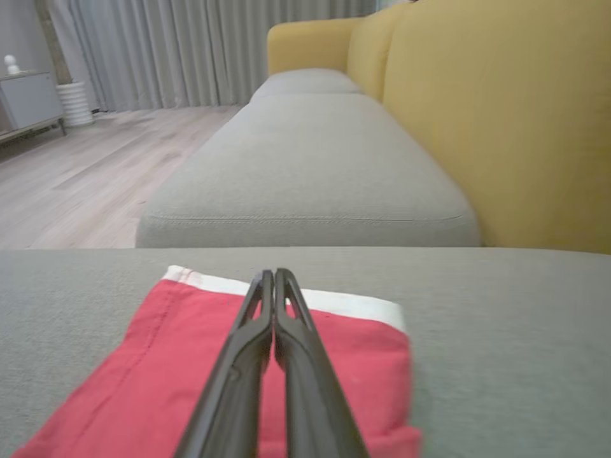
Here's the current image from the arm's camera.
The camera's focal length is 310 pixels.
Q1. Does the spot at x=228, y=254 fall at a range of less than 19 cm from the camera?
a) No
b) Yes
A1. a)

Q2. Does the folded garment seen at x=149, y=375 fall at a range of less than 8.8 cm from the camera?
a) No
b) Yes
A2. a)

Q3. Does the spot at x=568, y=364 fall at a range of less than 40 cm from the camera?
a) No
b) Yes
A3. b)

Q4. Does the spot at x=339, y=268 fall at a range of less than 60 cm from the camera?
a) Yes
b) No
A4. a)

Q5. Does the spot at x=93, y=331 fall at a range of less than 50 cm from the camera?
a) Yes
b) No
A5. a)

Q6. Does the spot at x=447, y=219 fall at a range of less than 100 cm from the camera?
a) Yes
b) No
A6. a)

